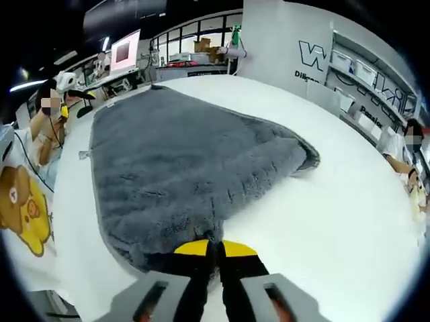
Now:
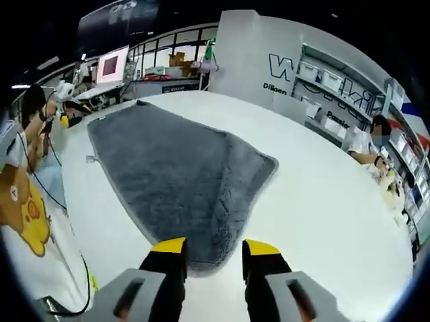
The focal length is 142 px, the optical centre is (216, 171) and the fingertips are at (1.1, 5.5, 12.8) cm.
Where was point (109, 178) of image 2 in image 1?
[93, 178]
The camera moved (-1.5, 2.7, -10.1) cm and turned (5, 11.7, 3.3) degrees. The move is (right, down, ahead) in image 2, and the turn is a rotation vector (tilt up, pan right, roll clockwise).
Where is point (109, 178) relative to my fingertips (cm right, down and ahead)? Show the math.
In image 1: (93, 178)
Lens distortion: too large to triangulate
Depth by eye: about 22.2 cm
Right of the camera: about -20.9 cm
Down from the camera: about 1.3 cm
Offset = (right, down, depth) - fingertips = (-20.9, 1.3, 22.2) - (1.1, 5.5, 12.8) = (-22.0, -4.2, 9.4) cm
If I closed now, would that point be between the fingertips? no
